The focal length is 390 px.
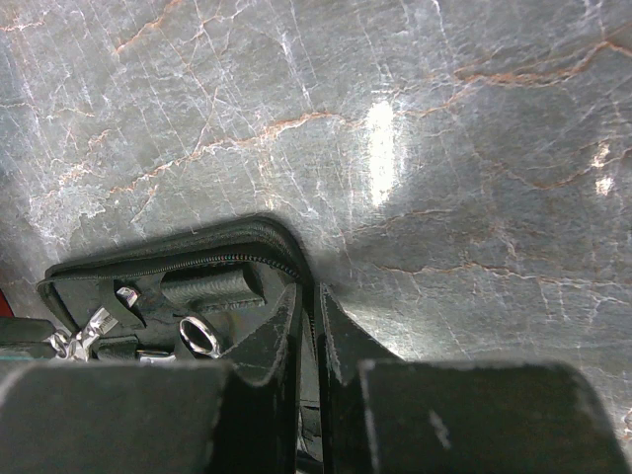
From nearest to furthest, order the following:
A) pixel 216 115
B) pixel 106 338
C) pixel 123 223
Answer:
pixel 216 115 → pixel 123 223 → pixel 106 338

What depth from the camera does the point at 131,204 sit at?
19.2 centimetres

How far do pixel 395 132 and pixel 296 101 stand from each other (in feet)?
0.112

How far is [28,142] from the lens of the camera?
0.215 m

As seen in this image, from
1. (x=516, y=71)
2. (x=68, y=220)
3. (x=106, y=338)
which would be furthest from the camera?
(x=106, y=338)

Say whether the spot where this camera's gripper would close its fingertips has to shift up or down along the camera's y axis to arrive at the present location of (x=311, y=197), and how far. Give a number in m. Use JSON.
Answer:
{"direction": "up", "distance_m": 0.035}

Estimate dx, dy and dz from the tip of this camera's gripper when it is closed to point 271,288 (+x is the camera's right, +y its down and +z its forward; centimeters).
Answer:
(-1.6, 0.1, 1.3)

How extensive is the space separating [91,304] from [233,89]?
188 mm

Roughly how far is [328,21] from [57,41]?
0.133 meters

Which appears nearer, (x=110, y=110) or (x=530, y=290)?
(x=530, y=290)

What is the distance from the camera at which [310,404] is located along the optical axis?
186 millimetres

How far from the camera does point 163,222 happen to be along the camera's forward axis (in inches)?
7.29

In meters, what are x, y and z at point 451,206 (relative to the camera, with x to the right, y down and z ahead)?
(0.041, -0.009, 0.114)

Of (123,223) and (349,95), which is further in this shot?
(123,223)

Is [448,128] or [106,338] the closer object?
[448,128]

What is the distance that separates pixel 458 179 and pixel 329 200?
0.143 ft

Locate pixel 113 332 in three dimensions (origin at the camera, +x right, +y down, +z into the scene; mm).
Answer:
(-129, 60, 246)

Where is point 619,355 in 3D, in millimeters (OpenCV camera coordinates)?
(87, 33, 108)

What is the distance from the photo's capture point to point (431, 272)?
0.126m

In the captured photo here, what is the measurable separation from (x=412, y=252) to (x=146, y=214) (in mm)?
131

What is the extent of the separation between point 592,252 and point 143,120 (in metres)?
0.167

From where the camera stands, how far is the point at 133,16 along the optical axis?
5.57 inches

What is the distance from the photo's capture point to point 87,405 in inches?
1.26

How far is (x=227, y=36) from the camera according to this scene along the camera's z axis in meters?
0.126

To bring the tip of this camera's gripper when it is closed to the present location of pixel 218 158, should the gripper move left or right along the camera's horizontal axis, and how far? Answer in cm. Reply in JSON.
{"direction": "left", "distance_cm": 3.5}

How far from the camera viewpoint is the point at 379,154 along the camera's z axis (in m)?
0.118

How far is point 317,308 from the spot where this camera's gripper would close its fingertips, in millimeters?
17
